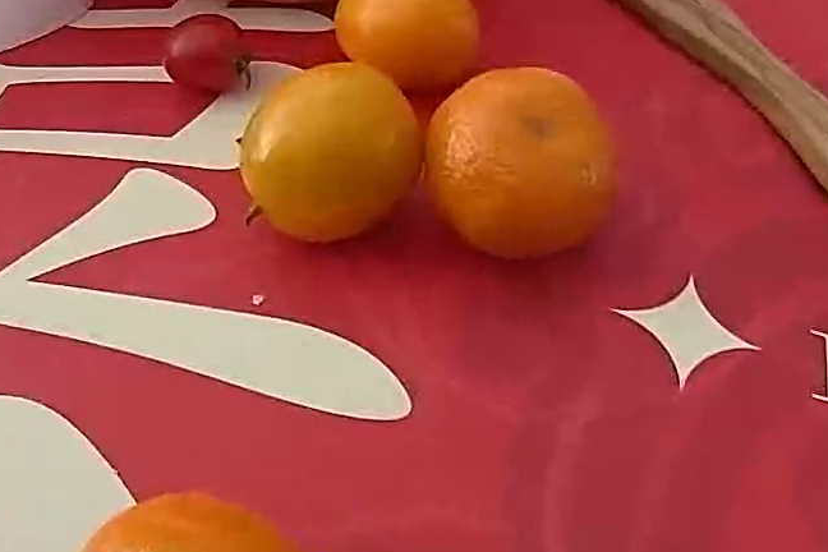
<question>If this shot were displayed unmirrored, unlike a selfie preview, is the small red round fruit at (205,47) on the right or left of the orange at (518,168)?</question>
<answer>Left</answer>
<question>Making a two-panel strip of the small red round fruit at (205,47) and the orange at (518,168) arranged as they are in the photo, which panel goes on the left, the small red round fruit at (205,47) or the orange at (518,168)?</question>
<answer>The small red round fruit</answer>
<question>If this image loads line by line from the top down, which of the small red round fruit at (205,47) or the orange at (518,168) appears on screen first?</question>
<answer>The small red round fruit</answer>
